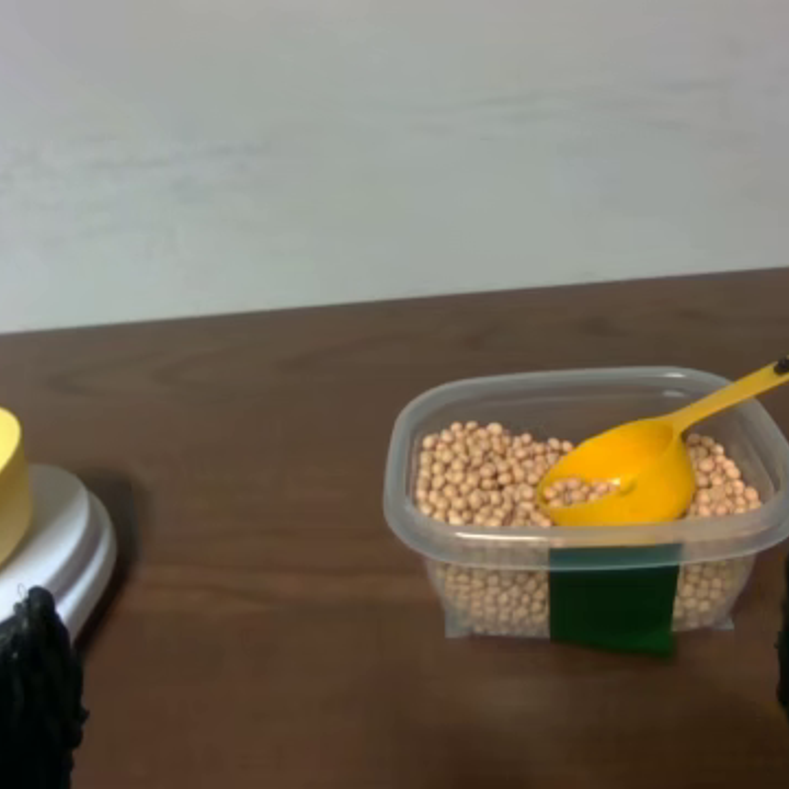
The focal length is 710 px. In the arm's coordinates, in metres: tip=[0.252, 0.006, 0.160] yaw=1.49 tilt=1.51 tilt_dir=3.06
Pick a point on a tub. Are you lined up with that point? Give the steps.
Tub: pixel (487, 579)
Spot straight below the gripper: below the picture
Gap right in the picture ≈ 0.020 m
Gap up in the picture ≈ 0.138 m
Picture right, in the arm's axes = (cos(yaw), sin(yaw)) = (cos(1.49), sin(1.49)) = (0.081, 0.997)
Picture up, in the arm's axes = (-sin(yaw), cos(yaw)) = (-0.997, 0.081)
Move = gap right × picture right + gap up × picture up = 0.020 × (0.081, 0.997) + 0.138 × (-0.997, 0.081) = (-0.136, 0.031) m
Target = tip + move = (0.252, 0.006) + (-0.136, 0.031) = (0.116, 0.037) m
Distance to move = √((-0.136)² + 0.031²) = 0.139 m
Lined up (within 0.02 m)? 0.139 ≥ 0.02, so no
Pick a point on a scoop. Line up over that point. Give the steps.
Scoop: pixel (619, 470)
Spot straight below the gripper: below the picture
Gap right in the picture ≈ 0.081 m
Gap up in the picture ≈ 0.186 m
Picture right, in the arm's axes = (cos(yaw), sin(yaw)) = (cos(1.49), sin(1.49)) = (0.081, 0.997)
Picture up, in the arm's axes = (-sin(yaw), cos(yaw)) = (-0.997, 0.081)
Move = gap right × picture right + gap up × picture up = 0.081 × (0.081, 0.997) + 0.186 × (-0.997, 0.081) = (-0.179, 0.096) m
Target = tip + move = (0.252, 0.006) + (-0.179, 0.096) = (0.073, 0.102) m
Distance to move = √((-0.179)² + 0.096²) = 0.203 m
Lined up before moving (within 0.02 m)? 0.203 ≥ 0.02, so no
